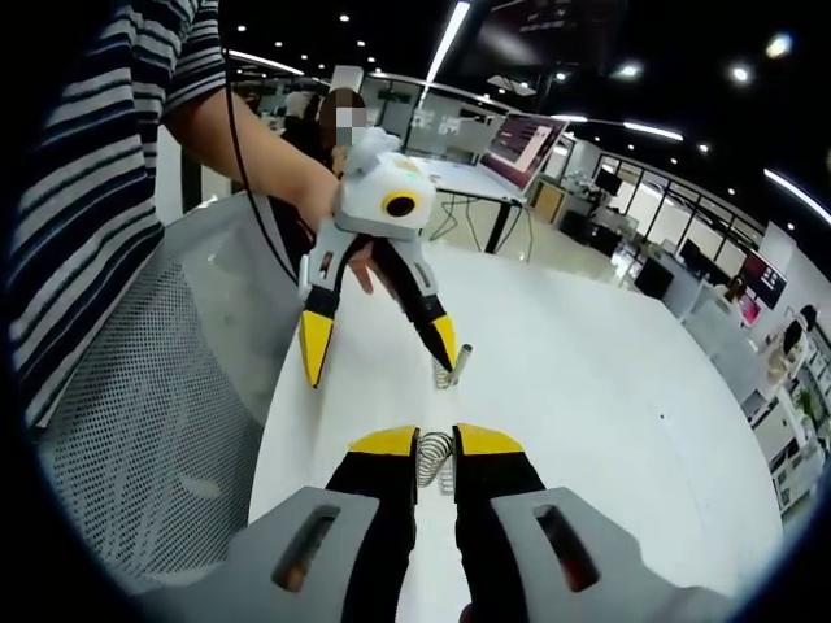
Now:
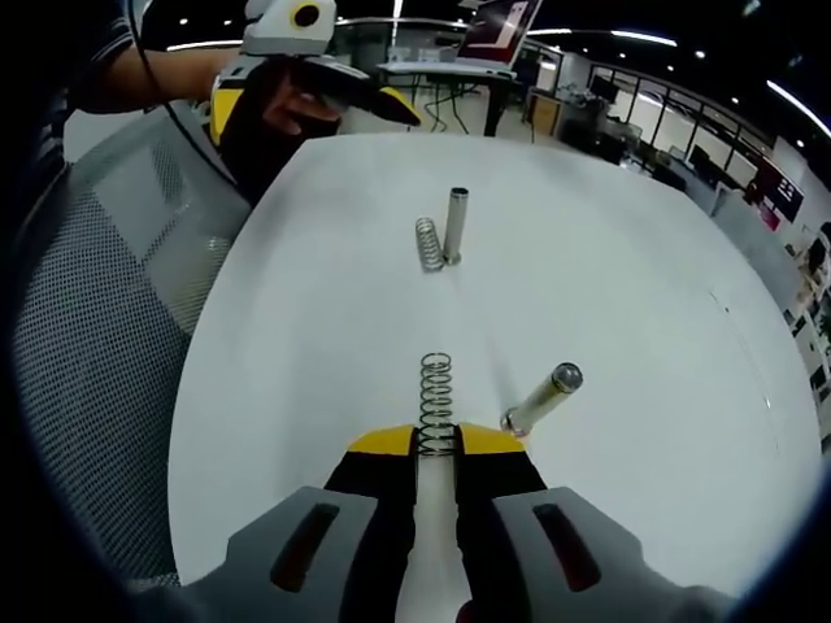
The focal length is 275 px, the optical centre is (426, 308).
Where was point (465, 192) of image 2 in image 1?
[470, 348]
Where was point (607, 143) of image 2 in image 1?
[602, 234]
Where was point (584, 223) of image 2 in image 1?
[552, 352]
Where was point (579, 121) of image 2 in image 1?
[580, 212]
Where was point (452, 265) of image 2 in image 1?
[455, 384]
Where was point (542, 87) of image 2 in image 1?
[549, 174]
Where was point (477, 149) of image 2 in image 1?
[481, 271]
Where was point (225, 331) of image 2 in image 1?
[300, 408]
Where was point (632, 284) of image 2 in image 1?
[576, 403]
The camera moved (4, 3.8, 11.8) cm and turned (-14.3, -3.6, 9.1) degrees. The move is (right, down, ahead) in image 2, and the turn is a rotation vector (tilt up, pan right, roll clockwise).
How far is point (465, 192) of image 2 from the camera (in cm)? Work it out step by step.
Match in image 1: (470, 348)
Lens distortion: too large to triangulate
Depth ≈ 16.6 cm
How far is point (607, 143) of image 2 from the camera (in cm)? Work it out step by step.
Match in image 1: (602, 234)
Lens distortion: too large to triangulate
Depth ≈ 341.0 cm
